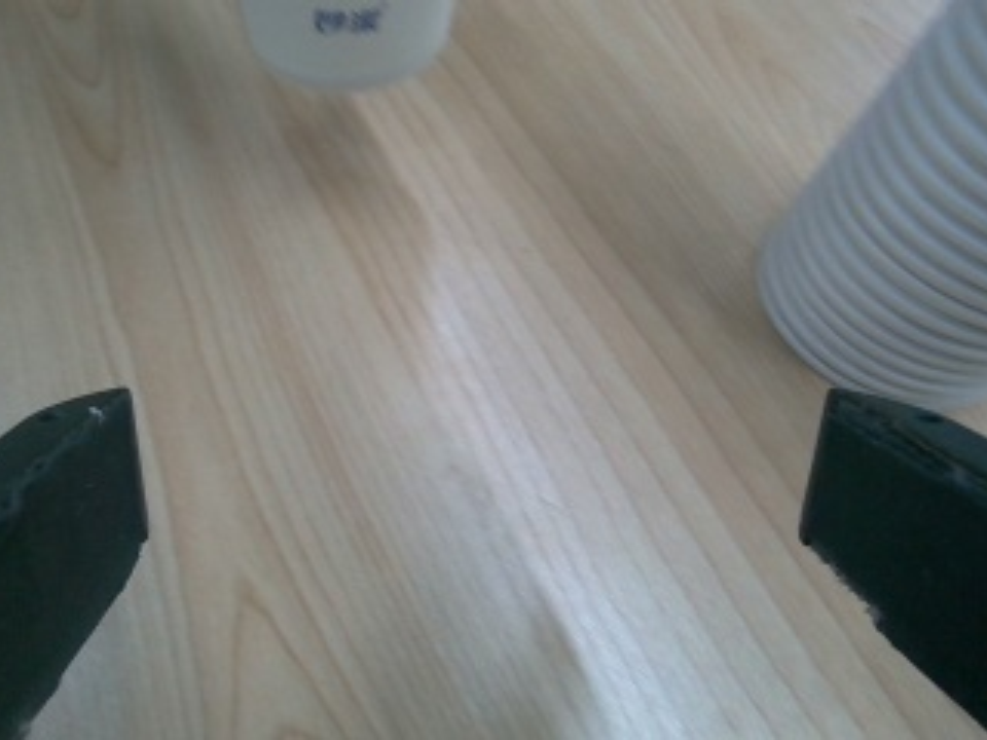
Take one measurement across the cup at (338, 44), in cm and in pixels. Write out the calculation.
Actual size ≈ 4.7 cm
Opposite edges: (254, 44), (442, 44)
Size in the image = 442 − 254 = 188 px
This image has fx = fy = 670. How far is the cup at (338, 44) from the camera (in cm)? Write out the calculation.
Depth = focal length × actual size / size in the image = 670 × 4.7 / 188 = 16.8 cm
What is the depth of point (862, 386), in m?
0.176
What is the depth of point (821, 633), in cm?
15.0
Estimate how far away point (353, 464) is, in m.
0.165
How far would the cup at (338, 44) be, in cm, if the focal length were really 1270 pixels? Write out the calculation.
Depth = focal length × actual size / size in the image = 1270 × 4.7 / 188 = 31.8 cm
